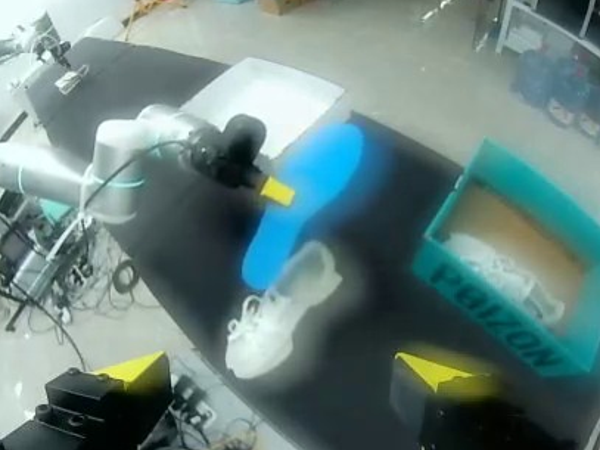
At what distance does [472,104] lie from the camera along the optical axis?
1.845 m

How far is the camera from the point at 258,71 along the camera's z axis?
892 millimetres

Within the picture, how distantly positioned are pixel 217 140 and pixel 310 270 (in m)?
0.278

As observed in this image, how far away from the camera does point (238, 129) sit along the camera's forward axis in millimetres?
452

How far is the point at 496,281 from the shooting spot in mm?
465

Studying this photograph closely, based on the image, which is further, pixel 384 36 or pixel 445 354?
pixel 384 36

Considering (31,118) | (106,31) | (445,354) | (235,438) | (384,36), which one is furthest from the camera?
(106,31)

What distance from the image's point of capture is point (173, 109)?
0.545m

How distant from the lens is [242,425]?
3.407 feet

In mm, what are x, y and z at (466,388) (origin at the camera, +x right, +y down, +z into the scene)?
(44, 42, 65)

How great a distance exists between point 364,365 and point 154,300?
4.294ft

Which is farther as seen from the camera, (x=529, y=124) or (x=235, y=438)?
(x=529, y=124)

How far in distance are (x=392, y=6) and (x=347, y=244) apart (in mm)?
3199

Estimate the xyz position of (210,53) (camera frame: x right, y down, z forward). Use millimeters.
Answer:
(-837, -1659, 2585)

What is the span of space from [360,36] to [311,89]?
2.135m

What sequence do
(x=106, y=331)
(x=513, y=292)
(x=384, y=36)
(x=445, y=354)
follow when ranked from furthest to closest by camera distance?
(x=384, y=36) > (x=106, y=331) > (x=445, y=354) > (x=513, y=292)

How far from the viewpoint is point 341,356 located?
1.785ft

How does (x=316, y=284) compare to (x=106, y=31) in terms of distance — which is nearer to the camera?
(x=316, y=284)

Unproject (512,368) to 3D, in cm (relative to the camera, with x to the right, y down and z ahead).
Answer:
(43.1, 27.5, 46.8)

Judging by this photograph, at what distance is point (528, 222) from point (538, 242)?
55 mm

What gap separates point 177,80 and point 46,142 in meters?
2.765

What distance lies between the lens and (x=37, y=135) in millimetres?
2721

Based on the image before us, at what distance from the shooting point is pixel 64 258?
1.595 m
